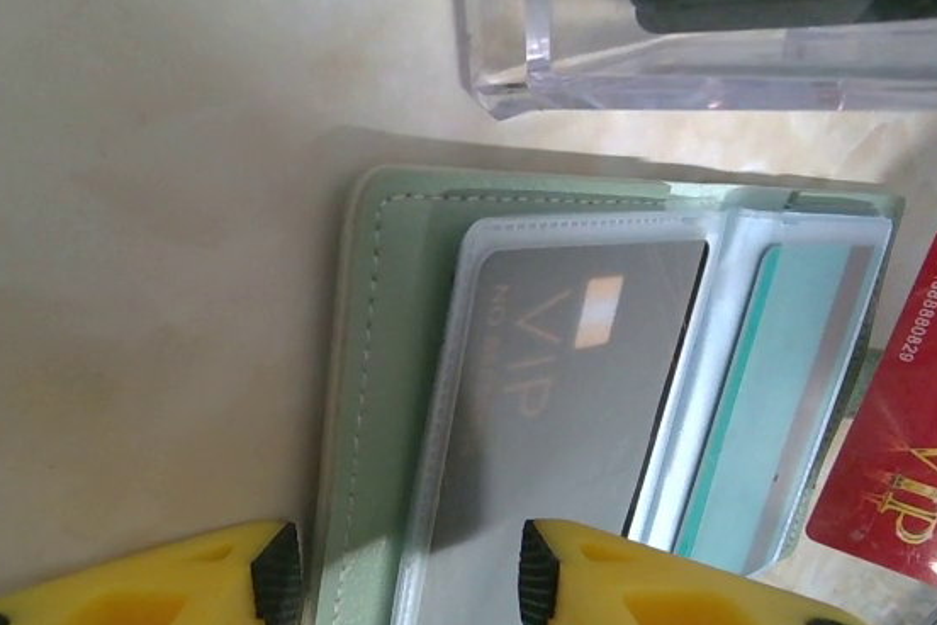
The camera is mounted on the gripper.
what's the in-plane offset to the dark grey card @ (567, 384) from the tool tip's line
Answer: Right: 2.5 centimetres, up: 1.5 centimetres.
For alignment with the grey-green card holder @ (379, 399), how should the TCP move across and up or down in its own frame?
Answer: Left: 0.4 centimetres, up: 2.2 centimetres.
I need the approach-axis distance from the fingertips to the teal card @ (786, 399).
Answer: 6.1 centimetres.
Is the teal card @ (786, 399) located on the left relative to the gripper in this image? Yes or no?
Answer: No.
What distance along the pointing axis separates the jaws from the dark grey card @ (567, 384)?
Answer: 1.9 centimetres.
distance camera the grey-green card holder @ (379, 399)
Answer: 8.7 centimetres.
